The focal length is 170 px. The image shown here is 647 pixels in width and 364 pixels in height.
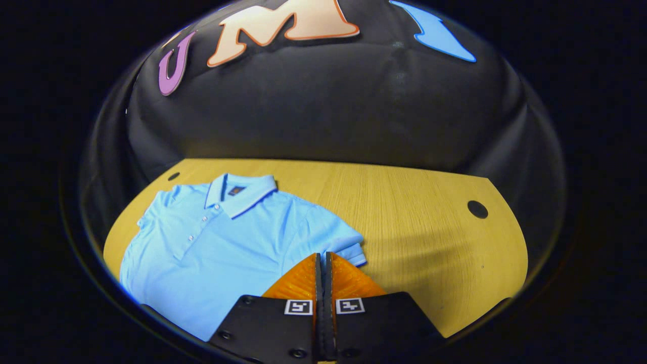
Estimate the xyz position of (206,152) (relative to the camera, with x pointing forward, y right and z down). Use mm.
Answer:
(444, -408, -134)

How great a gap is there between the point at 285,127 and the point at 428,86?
0.332 metres

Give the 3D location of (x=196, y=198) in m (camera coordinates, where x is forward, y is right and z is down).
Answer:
(0.293, -0.301, 0.032)

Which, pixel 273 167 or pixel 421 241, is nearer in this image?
pixel 421 241

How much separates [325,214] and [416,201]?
0.516 ft

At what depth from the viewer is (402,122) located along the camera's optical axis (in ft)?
0.919

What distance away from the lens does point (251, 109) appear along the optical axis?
0.317 m

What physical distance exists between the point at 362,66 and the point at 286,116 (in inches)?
7.97

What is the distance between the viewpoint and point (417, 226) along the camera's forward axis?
0.202m

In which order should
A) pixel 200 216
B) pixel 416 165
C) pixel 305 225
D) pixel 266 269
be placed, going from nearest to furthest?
pixel 266 269 < pixel 305 225 < pixel 200 216 < pixel 416 165

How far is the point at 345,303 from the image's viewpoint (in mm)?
61

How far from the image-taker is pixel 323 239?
0.599 feet

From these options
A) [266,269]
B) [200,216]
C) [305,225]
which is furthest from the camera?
[200,216]

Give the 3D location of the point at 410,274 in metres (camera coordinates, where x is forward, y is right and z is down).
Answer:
(0.144, 0.102, 0.118)

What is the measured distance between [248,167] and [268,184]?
138 mm

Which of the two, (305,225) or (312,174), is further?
(312,174)

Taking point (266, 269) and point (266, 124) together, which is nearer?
point (266, 269)

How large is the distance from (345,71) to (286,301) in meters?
0.365

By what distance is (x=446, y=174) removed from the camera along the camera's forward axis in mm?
299

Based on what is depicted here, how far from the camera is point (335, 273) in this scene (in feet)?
0.339

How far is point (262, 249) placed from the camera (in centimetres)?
19.5

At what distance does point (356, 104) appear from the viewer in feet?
0.909

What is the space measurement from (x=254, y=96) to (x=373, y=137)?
290 mm
